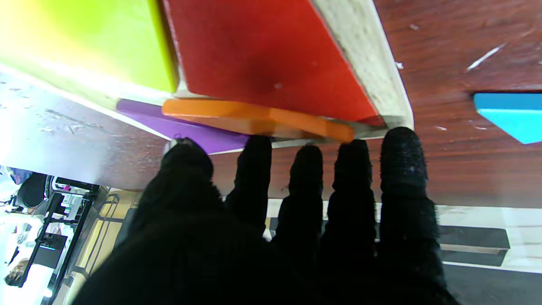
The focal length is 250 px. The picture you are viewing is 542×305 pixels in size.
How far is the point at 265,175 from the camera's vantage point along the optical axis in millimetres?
134

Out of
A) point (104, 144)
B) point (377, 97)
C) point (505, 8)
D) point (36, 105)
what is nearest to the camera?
point (505, 8)

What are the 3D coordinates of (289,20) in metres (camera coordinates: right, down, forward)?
(0.006, -0.040, 0.075)

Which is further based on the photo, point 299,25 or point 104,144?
point 104,144

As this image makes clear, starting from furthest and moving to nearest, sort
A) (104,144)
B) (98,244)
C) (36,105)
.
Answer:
1. (98,244)
2. (104,144)
3. (36,105)

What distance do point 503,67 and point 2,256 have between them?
3.156 m

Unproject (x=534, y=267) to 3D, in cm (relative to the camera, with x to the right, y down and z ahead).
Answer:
(34.1, 14.9, 30.9)

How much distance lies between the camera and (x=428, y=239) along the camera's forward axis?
0.311 feet

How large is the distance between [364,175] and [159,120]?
116mm

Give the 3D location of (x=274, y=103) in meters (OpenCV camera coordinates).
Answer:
(0.002, -0.023, 0.116)

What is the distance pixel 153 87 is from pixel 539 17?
146 millimetres

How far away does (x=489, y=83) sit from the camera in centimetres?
10.2

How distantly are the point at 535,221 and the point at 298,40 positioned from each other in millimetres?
434

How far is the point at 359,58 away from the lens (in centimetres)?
8.6

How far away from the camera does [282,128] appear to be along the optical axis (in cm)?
12.5

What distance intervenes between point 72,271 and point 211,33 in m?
0.994

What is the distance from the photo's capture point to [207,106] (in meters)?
0.120

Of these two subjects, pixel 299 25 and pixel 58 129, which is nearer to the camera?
pixel 299 25

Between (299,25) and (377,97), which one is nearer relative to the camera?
(299,25)

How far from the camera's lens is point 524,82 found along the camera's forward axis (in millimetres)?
98

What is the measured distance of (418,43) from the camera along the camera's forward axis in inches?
3.45

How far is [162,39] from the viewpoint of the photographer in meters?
0.087

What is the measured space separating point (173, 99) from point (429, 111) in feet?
0.426
